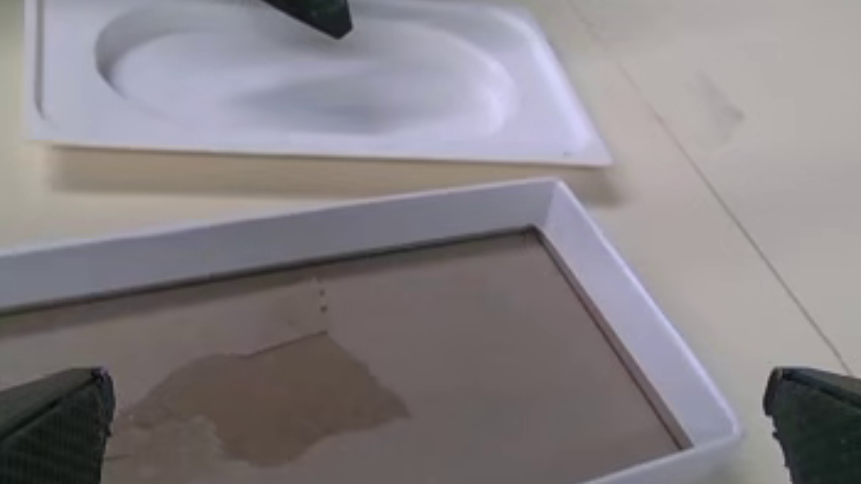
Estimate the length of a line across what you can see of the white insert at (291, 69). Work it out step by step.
Real span ≈ 18.0 cm
Edge pixels: (28, 48), (575, 93)
Span in the image = √((575 − 28)² + (93 − 48)²) = 549 px
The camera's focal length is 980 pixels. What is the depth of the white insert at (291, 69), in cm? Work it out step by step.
Distance from the camera = focal length × real span ÷ span in the image = 980 × 18.0 ÷ 549 = 32.1 cm
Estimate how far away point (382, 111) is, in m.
0.31
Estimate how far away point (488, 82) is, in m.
0.34
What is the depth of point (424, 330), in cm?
25.1
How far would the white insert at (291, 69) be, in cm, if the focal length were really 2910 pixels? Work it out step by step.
Distance from the camera = focal length × real span ÷ span in the image = 2910 × 18.0 ÷ 549 = 95.4 cm
